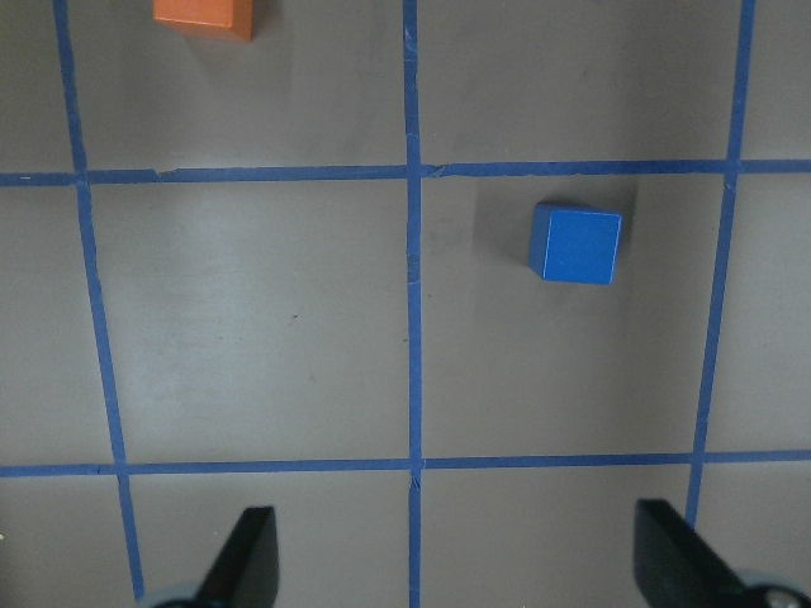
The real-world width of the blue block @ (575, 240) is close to 6.1 centimetres.
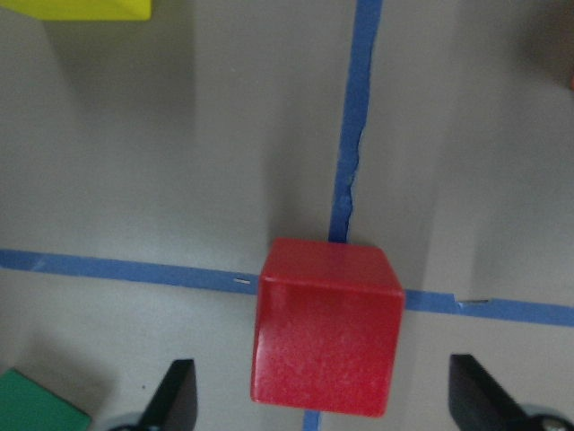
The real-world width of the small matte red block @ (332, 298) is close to 4.8 centimetres.
